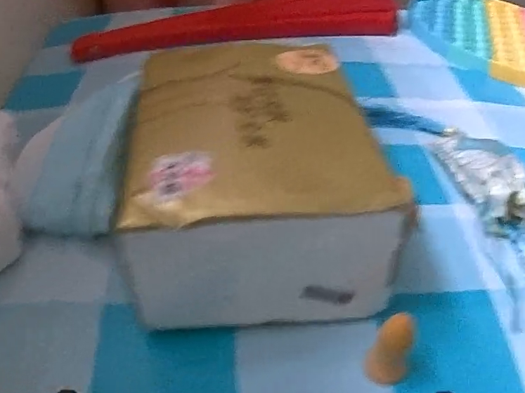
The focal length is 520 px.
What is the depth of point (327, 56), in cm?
24.2
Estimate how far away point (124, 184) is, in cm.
17.6
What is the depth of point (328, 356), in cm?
19.8
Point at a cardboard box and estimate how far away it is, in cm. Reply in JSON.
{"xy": [263, 204], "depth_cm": 16.5}
